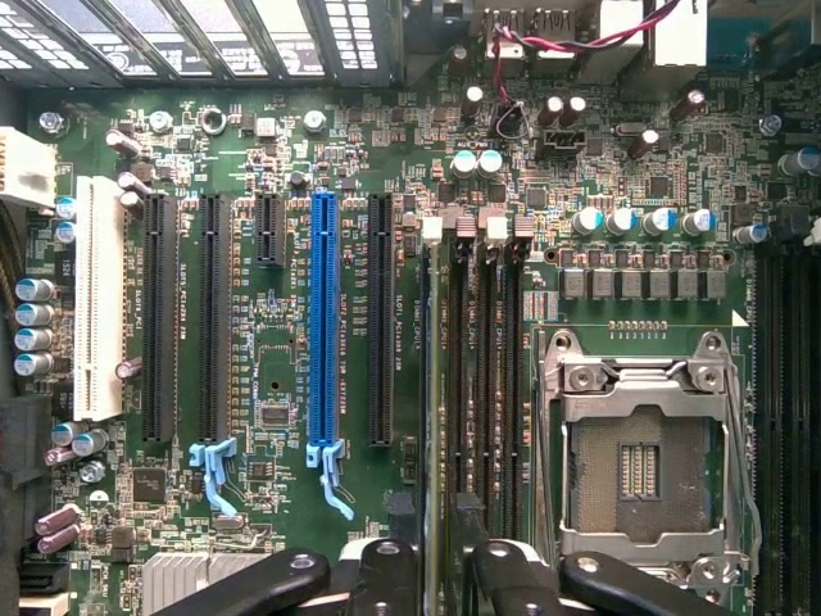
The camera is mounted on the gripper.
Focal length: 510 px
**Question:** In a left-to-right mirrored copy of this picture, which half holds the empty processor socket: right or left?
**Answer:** left

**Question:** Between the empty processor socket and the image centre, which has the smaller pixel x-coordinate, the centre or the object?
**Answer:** the centre

